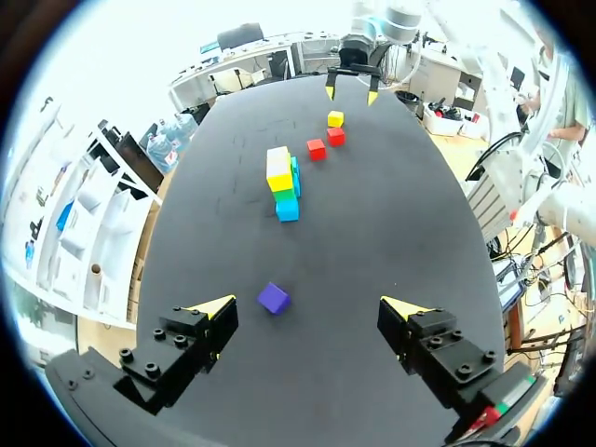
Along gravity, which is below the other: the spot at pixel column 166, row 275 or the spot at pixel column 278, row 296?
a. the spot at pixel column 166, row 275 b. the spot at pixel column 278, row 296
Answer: a. the spot at pixel column 166, row 275
